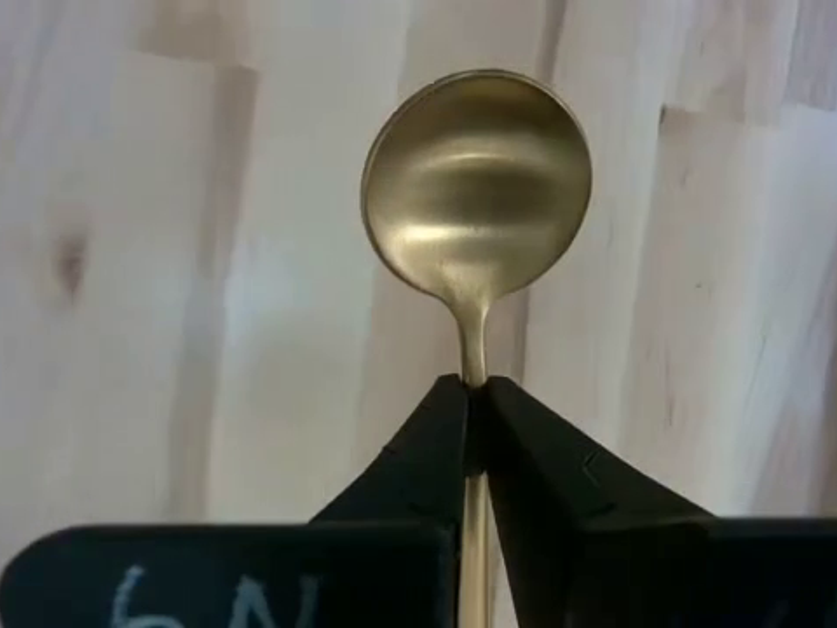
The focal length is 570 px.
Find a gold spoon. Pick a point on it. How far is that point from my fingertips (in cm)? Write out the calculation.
Where the fingertips would meet: pixel (486, 404), depth ≈ 10.9 cm
Gold spoon: pixel (478, 180), depth ≈ 9.7 cm
Ahead = object depth - fingertip depth = 9.7 - 10.9 = -1.2 cm
Right of the fingertips ≈ -0.2 cm
Down from the fingertips ≈ -4.0 cm
Distance = sqrt(ahead^2 + right^2 + down^2) = sqrt((-1.2)^2 + (-0.2)^2 + (-4.0)^2) = 4.2 cm
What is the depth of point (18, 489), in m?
0.17
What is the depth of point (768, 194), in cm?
19.8
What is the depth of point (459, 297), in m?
0.10
